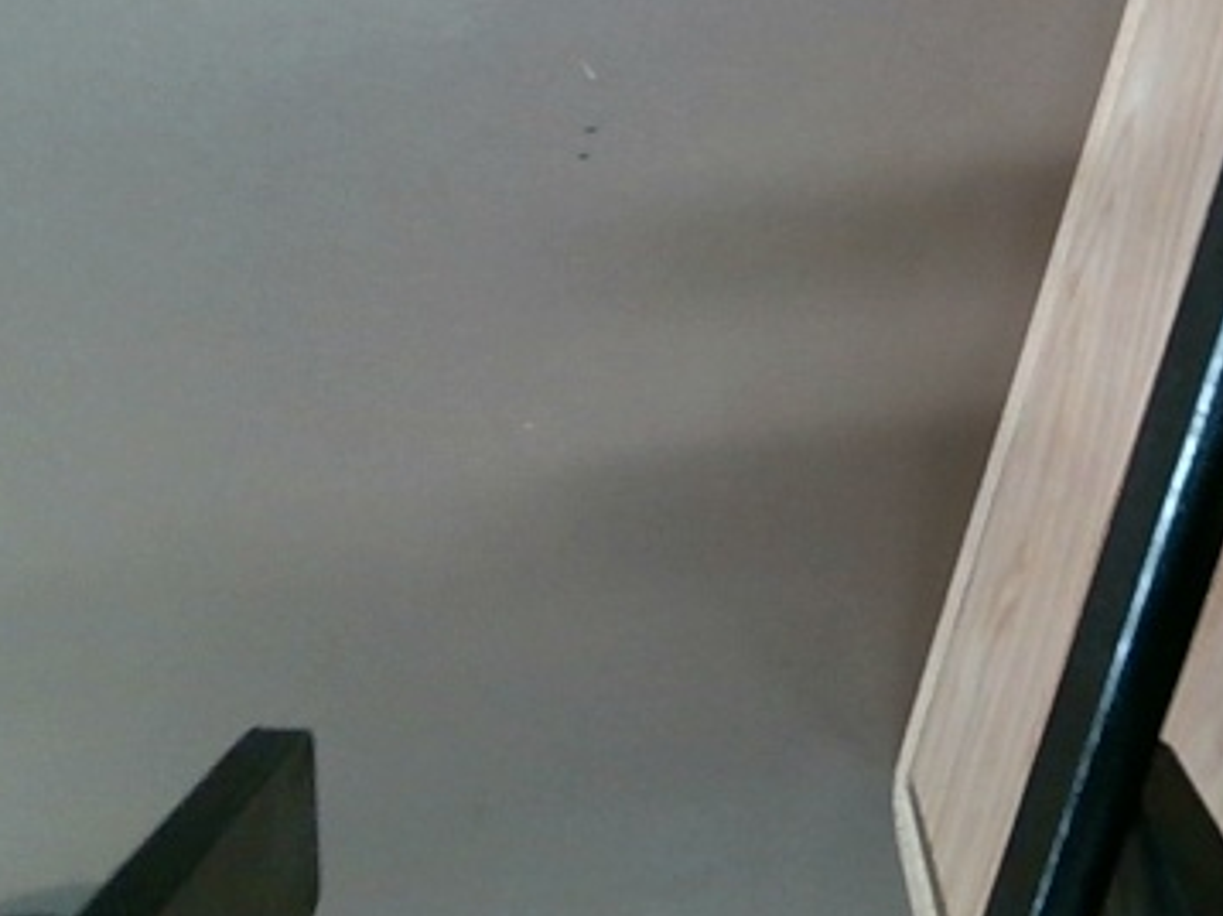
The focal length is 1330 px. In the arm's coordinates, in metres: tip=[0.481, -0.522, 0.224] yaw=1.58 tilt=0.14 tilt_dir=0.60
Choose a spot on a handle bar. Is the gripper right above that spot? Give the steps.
Handle bar: at (1193, 452)
Going straight down, the gripper lands at: (682, 235)
Offset right in the picture ≈ 0.044 m
Offset up in the picture ≈ 0.048 m (measured parallel to the ground, though from here the point appears below the landing spot)
Picture right, in the arm's axes = (cos(yaw), sin(yaw)) = (cos(1.58), sin(1.58)) = (-0.009, 1.000)
Picture up, in the arm's axes = (-sin(yaw), cos(yaw)) = (-1.000, -0.009)
Move = offset right × picture right + offset up × picture up = 0.044 × (-0.009, 1.000) + 0.048 × (-1.000, -0.009) = (-0.048, 0.044) m
New position = tip + move = (0.481, -0.522) + (-0.048, 0.044) = (0.433, -0.478) m
Distance to move = √((-0.048)² + 0.044²) = 0.065 m
Lined up (within 0.02 m)? 0.065 ≥ 0.02, so no
